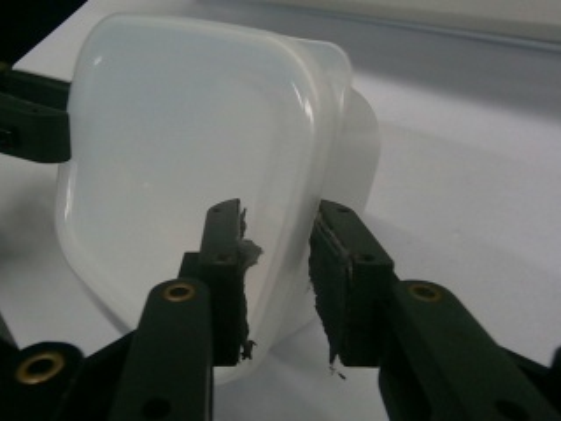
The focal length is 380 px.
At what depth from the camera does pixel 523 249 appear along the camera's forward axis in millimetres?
166

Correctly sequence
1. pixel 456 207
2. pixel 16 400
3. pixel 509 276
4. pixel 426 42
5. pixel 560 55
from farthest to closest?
pixel 426 42
pixel 560 55
pixel 456 207
pixel 509 276
pixel 16 400

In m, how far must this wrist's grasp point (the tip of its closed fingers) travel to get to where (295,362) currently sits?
0.082

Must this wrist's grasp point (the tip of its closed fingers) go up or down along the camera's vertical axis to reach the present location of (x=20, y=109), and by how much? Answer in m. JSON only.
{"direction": "up", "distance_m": 0.046}

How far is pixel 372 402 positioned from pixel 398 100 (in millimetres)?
158

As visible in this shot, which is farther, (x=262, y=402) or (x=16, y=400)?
(x=262, y=402)

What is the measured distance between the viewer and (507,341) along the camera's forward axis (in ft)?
0.497

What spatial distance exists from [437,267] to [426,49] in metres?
0.138

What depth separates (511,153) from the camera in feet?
0.618

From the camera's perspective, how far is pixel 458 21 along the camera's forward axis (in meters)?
0.229

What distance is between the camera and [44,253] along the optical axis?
0.242m

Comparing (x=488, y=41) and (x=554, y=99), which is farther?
(x=488, y=41)

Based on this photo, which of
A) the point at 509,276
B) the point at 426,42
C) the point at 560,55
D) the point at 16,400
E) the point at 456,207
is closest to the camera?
the point at 16,400

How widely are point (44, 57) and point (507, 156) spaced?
43.4 centimetres

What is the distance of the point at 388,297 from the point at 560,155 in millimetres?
156

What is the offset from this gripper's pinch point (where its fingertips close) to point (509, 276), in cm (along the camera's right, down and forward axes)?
(9.4, 2.0, 5.0)

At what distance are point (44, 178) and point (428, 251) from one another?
0.275 m

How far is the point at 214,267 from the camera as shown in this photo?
71mm

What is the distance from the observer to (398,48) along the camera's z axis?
243 millimetres

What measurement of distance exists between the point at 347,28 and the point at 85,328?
255 millimetres

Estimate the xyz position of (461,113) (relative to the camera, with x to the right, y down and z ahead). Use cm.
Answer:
(9.4, -5.1, 20.8)

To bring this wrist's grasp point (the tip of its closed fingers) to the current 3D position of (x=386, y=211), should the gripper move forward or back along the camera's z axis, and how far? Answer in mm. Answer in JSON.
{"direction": "forward", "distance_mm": 79}

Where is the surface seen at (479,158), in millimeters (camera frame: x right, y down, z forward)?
(95, -25, 192)

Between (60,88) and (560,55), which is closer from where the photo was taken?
(60,88)

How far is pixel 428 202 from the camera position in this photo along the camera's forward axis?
188 mm

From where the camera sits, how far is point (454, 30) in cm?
23.5

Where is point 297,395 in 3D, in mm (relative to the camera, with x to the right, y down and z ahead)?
(7, 78, 161)
